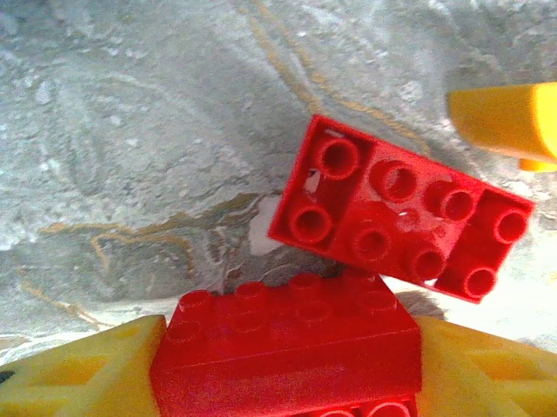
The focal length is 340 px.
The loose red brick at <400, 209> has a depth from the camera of 84 millimeters.
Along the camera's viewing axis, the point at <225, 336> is 84 millimeters out.
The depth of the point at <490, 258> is 92 millimeters.
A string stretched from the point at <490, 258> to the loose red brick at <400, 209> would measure 31 millimeters.
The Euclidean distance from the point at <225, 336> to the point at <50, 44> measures 85 millimeters.
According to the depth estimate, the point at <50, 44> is 84 millimeters from the camera.
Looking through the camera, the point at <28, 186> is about 93 millimeters away.
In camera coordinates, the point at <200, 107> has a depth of 91 millimeters.
